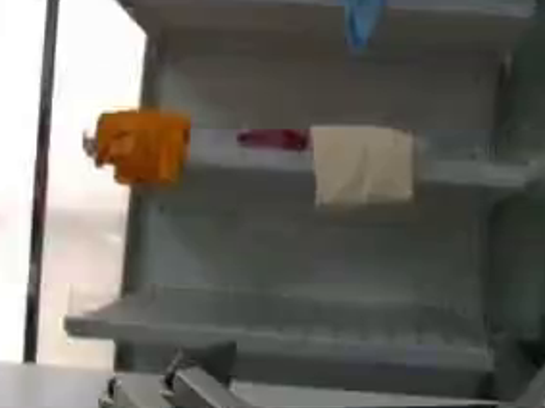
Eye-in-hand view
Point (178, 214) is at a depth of 1.67 m.
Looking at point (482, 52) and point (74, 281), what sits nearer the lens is point (482, 52).
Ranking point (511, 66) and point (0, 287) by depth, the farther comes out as point (0, 287).
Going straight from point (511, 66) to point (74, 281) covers 1.35 m.
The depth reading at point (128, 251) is 1.69 m.
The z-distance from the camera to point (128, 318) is 1.34 m.
